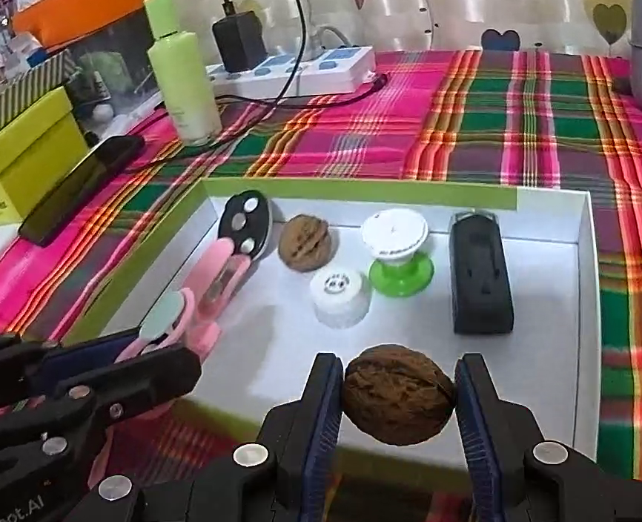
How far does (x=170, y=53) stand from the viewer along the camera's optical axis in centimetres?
36.8

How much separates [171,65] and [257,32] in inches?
5.95

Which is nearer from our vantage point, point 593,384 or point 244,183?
point 593,384

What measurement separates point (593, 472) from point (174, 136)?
487 millimetres

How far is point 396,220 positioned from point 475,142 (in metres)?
0.14

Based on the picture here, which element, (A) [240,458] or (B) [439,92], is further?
(B) [439,92]

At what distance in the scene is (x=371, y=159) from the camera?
1.059 feet

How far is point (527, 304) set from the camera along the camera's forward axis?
0.650ft

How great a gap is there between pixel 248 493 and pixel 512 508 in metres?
0.05

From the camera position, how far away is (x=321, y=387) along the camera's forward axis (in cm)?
10.4

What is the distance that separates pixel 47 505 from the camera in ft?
0.28

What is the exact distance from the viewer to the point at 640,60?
268mm

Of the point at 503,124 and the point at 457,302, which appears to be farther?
the point at 503,124

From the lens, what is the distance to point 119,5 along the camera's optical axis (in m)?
0.51

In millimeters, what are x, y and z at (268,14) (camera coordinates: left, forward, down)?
(85, 575, -343)

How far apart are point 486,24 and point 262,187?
35.6 centimetres

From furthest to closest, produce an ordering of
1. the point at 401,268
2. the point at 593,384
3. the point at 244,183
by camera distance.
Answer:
the point at 244,183 → the point at 401,268 → the point at 593,384

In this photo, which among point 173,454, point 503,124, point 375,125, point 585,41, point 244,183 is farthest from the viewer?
point 585,41

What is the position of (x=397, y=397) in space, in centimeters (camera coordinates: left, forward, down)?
(-1.8, 10.6, 3.3)

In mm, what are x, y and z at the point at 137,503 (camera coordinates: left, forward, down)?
(34, 68, 42)

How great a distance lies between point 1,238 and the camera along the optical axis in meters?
0.43

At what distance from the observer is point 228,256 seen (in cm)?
24.2

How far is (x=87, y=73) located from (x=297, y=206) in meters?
0.51
